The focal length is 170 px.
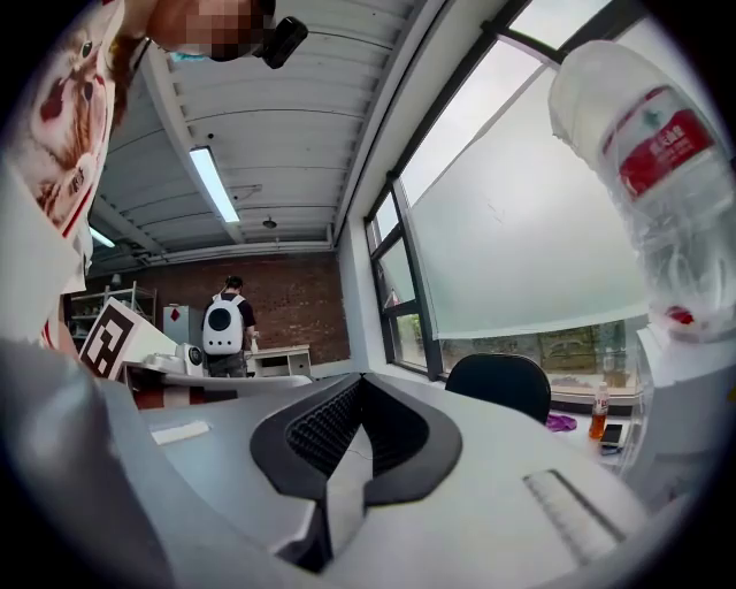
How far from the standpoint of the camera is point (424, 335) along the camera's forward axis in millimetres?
1372

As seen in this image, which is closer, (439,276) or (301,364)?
(439,276)

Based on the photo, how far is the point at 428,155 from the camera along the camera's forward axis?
1210 millimetres

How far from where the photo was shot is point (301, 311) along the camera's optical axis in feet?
9.64

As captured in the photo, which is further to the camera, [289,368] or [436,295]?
[289,368]

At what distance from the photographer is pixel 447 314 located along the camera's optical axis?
4.142ft

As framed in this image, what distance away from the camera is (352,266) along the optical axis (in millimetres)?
2422

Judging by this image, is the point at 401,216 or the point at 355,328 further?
the point at 355,328

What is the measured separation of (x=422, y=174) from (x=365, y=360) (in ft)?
7.26

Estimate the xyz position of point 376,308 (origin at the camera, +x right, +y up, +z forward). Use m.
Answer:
(0.138, -0.244, 2.254)

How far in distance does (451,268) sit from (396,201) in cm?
88.9

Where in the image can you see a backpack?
(228,326)

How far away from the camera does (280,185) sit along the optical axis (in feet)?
6.21

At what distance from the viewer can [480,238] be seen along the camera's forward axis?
0.93 meters

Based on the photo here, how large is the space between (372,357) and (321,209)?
2.29 meters

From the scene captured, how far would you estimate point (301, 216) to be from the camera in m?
2.62

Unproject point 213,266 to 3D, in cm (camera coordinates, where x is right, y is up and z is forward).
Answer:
(-276.5, 43.3, 254.4)

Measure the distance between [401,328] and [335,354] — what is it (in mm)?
1512
